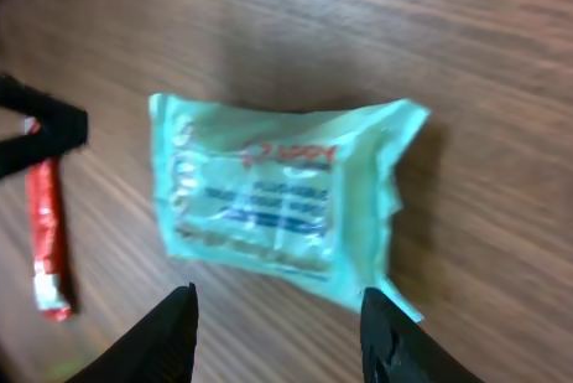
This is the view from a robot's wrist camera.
If the camera's near clipping plane were pushed steadily outward, which of the teal packet at (277, 202) or the red wrapper would get clipped first? Answer: the teal packet
In a photo editor, should I drag the red wrapper left or right to bring it horizontally closer to the teal packet at (277, 202)? Answer: right
Starting above the red wrapper, does the gripper need to move right in the image to reach the teal packet at (277, 202)? Answer: yes
